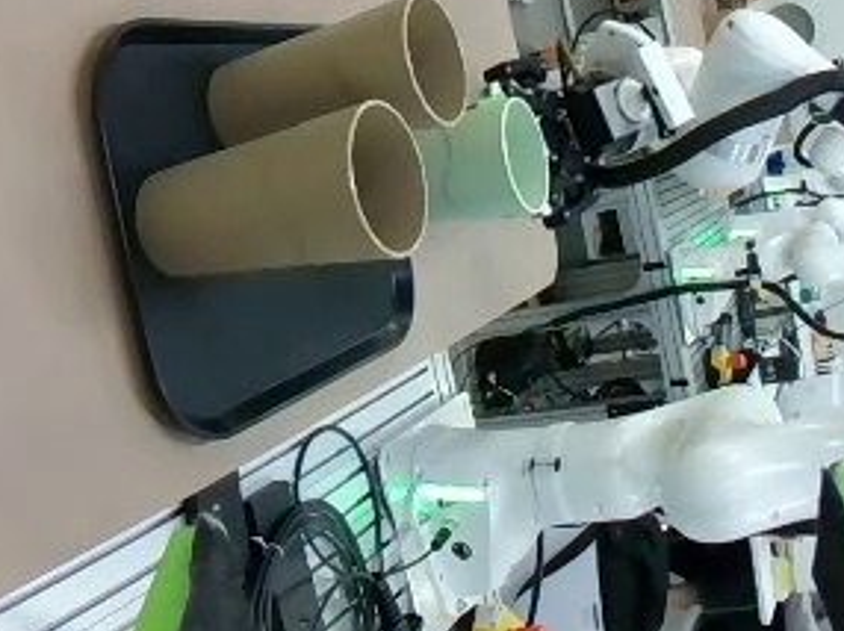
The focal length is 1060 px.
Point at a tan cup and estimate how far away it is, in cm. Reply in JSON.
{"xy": [323, 190], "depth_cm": 54.9}
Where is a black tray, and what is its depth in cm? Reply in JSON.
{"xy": [252, 343], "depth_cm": 69.8}
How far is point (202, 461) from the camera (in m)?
0.629
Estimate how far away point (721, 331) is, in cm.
272.5
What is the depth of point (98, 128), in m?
0.593
